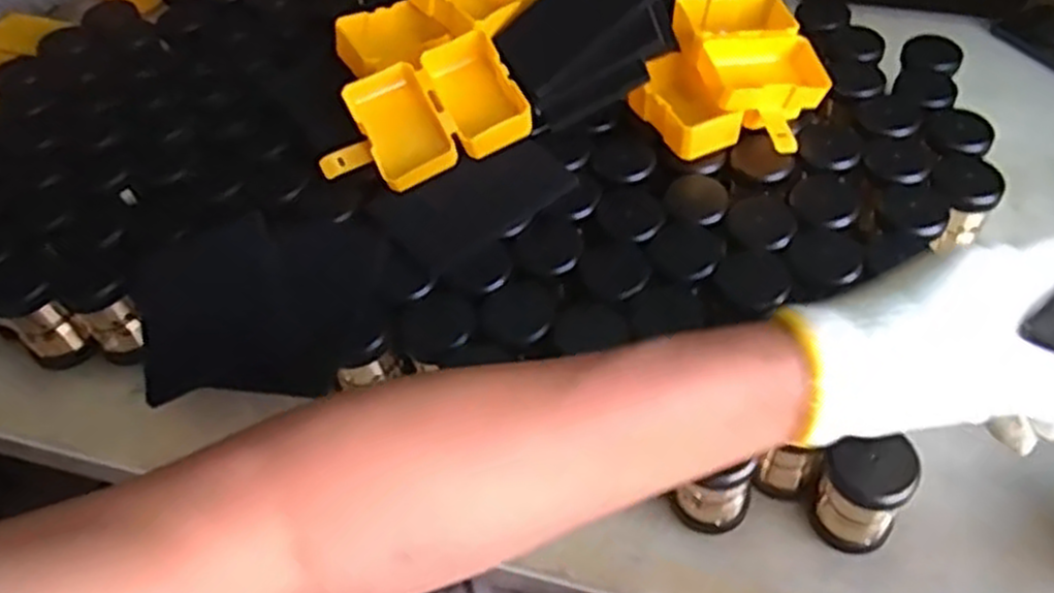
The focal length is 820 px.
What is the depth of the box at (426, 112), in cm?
56.1
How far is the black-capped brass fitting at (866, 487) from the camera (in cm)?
44.4
